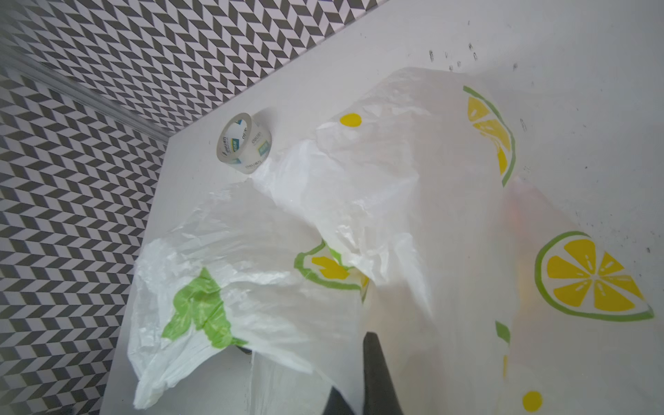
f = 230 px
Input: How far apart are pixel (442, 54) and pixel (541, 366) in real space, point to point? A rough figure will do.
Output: approximately 356 mm
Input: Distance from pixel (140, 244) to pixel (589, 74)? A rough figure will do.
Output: approximately 962 mm
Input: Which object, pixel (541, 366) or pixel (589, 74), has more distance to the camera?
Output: pixel (589, 74)
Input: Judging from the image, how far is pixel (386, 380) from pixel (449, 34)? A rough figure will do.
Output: approximately 407 mm
